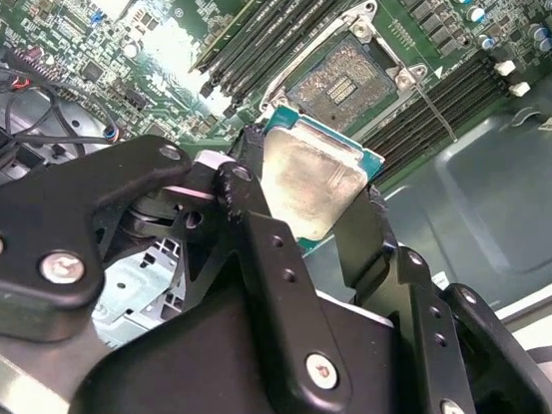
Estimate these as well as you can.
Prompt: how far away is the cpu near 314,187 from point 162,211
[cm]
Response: I get 6.5 cm.

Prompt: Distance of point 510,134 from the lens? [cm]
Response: About 26.7 cm from the camera.

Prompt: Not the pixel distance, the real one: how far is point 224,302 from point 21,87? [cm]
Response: I'd say 27.6 cm.

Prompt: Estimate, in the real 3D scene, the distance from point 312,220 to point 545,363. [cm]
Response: It comes to 28.7 cm.

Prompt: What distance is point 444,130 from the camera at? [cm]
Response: Somewhere near 28.9 cm.

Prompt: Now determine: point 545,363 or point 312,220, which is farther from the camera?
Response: That would be point 545,363.

